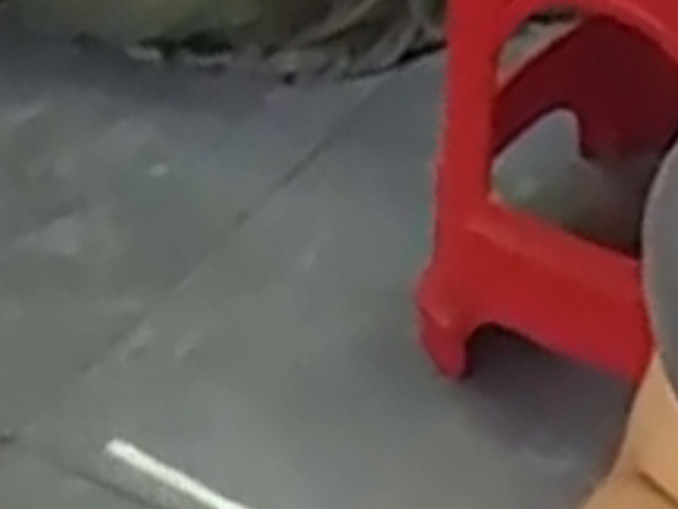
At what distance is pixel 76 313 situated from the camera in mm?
1611

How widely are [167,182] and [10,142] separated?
166 mm

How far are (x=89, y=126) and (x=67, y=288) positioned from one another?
0.23 metres

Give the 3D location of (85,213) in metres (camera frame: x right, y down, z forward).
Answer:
(-0.221, -0.036, 1.716)

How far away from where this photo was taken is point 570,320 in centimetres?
151.2

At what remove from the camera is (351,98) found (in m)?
1.79

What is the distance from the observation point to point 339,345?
1.58m

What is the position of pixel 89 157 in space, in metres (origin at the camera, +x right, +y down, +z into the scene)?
(-0.226, -0.088, 1.775)

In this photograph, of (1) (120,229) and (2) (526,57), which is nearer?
(2) (526,57)

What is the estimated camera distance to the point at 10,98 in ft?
6.11

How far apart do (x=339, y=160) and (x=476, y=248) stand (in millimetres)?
299

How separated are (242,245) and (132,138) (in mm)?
188

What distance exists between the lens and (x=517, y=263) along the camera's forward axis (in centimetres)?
147.6

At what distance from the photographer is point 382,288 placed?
5.322ft

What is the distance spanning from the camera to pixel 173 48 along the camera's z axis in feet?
6.03

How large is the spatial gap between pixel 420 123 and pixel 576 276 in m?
0.31

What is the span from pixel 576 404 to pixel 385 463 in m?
0.17

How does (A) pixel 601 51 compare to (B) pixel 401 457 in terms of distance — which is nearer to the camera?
(B) pixel 401 457

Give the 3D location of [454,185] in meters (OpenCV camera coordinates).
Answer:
(0.084, -0.050, 1.436)

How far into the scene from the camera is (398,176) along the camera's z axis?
170.1 centimetres
